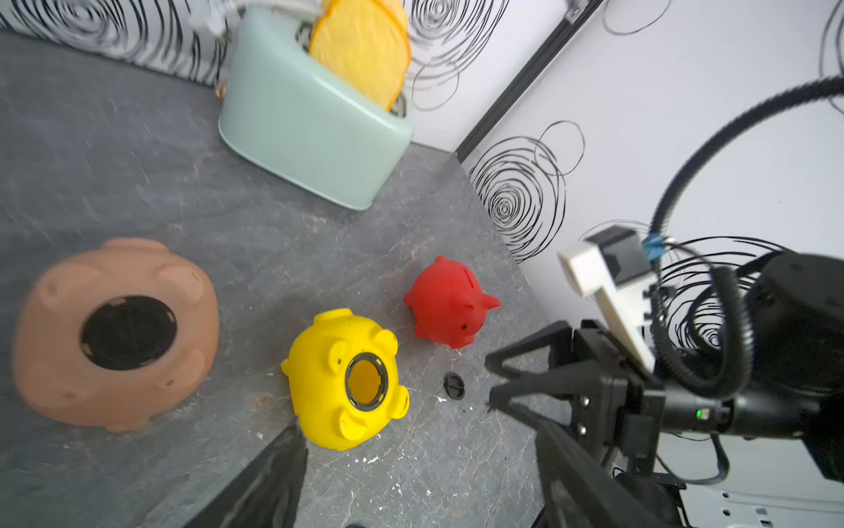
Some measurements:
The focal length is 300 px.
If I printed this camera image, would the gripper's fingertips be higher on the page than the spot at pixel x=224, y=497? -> yes
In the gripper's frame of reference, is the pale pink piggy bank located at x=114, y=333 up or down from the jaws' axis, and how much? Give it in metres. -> 0.029 down
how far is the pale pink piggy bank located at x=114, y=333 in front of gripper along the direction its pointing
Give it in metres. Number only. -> 0.083
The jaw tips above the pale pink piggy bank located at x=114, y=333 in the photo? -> no
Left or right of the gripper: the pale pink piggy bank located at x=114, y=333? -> left
